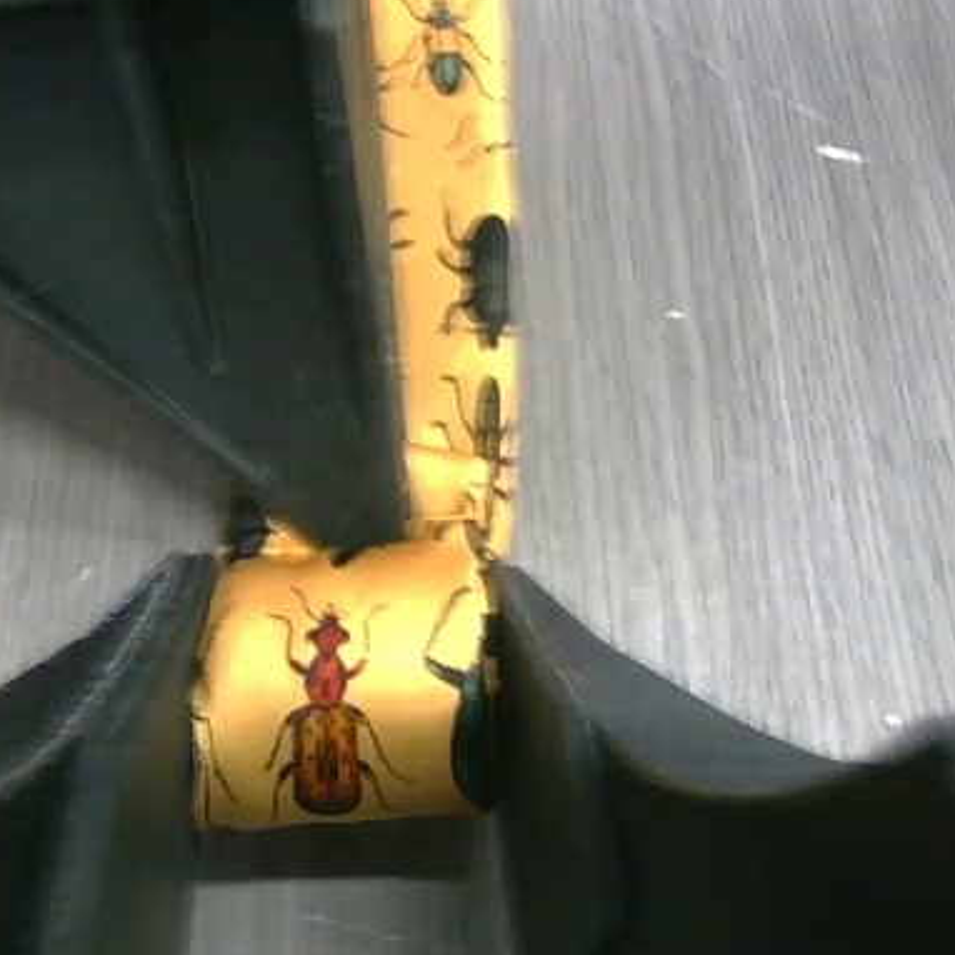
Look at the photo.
the yellow fabric seen at 351,748 depth from viewpoint: 12.0 cm
